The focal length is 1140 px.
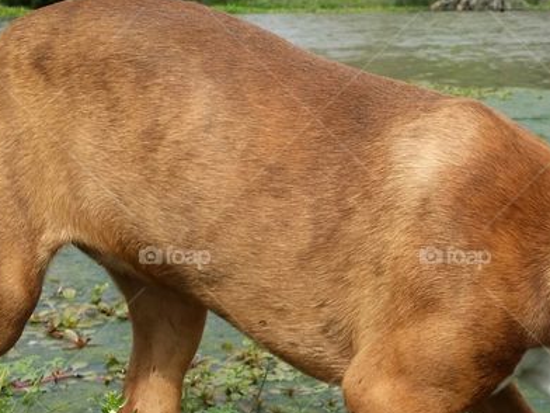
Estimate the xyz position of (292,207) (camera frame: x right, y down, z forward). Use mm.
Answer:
(65, 3, 4124)

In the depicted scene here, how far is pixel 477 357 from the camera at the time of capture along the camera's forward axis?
3.64 metres

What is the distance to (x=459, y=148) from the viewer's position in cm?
396

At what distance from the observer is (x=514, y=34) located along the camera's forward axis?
94.6ft

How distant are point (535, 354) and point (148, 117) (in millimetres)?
1663

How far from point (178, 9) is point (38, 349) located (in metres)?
2.51

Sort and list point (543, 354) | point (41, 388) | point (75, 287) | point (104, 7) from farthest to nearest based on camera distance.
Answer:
point (75, 287) > point (41, 388) > point (104, 7) > point (543, 354)

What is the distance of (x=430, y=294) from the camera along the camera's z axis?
146 inches

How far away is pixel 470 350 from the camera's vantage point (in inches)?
143

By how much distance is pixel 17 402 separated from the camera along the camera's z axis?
18.6 ft

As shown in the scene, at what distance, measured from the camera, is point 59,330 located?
667cm

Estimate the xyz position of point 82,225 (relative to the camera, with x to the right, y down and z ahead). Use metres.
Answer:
(-0.71, 0.08, 4.41)

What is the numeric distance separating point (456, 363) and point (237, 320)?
1.01 metres

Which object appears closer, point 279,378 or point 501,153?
point 501,153

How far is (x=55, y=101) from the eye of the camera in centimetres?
446

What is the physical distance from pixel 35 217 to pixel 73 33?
74 centimetres

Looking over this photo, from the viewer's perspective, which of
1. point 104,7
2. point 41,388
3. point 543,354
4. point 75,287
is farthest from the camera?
point 75,287

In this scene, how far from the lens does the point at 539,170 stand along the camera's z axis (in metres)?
3.94

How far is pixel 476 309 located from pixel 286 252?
0.79 metres

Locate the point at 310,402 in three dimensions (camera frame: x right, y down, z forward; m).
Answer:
(0.18, 0.97, 5.65)

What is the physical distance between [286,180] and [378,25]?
29.4 m

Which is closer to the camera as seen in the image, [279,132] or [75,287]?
[279,132]

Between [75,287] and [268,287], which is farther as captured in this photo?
[75,287]
